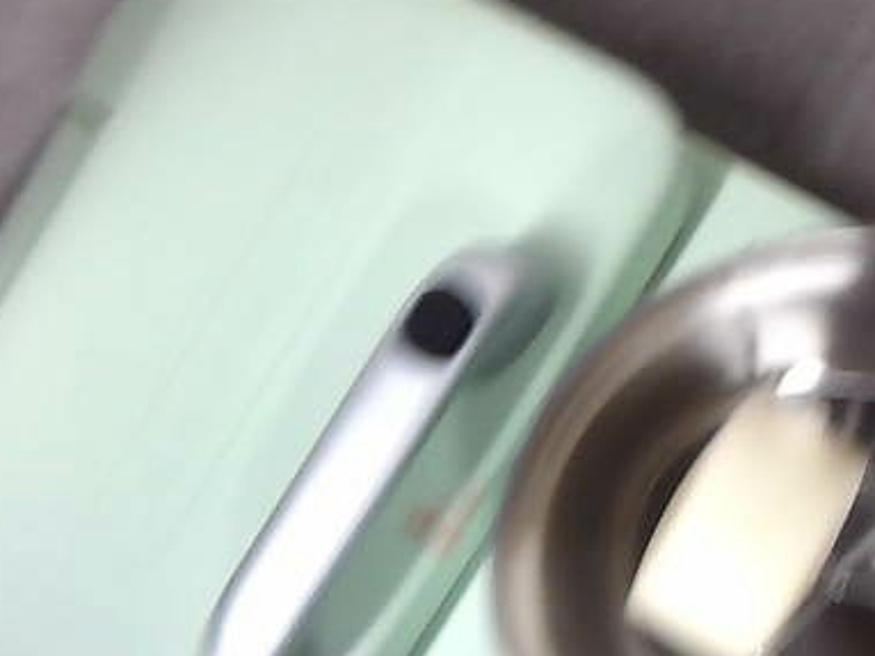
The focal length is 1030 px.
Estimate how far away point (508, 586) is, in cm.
22.0
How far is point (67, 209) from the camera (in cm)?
30.3
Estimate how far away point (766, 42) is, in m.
0.355
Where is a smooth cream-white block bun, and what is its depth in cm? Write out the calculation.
Position in the image: (745, 526)
Endpoints: (681, 649), (819, 407)
Apparent size = √((819 − 681)² + (649 − 407)²) = 279 px
Physical size ≈ 6.5 cm
Distance = focal length × physical size / apparent size = 1030 × 6.5 / 279 = 24.0 cm
